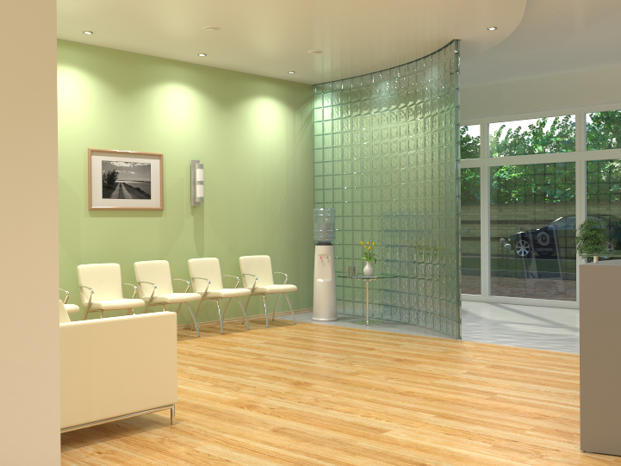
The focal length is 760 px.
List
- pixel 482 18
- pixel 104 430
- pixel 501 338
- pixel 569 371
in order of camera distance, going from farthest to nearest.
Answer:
pixel 501 338 → pixel 482 18 → pixel 569 371 → pixel 104 430

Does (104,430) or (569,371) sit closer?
(104,430)

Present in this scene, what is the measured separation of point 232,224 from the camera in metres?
10.2

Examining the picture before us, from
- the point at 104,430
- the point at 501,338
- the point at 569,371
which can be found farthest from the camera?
the point at 501,338

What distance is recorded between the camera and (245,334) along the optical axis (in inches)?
358

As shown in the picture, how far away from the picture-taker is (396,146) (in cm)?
997

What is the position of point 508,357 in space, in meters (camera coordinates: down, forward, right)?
(1.21, 7.33, 1.92)

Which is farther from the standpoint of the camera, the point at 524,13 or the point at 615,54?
the point at 615,54

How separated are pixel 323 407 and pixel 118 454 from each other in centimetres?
157

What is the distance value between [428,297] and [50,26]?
6302mm

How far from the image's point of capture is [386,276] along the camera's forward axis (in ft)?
32.6

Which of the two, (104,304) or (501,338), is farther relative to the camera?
(501,338)

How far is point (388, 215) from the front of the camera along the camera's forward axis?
10.1m

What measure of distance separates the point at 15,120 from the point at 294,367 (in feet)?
12.6

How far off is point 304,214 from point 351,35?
3503mm

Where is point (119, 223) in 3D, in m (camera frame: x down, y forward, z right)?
(-0.11, 8.99, -2.22)

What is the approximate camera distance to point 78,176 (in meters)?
8.62

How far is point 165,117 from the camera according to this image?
944 centimetres

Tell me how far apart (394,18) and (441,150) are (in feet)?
6.38

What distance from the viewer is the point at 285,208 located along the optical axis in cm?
1091

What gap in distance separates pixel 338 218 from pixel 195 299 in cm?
288

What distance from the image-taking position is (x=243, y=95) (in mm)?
10334

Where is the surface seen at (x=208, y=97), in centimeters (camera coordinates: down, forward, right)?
(-175, 991, -132)
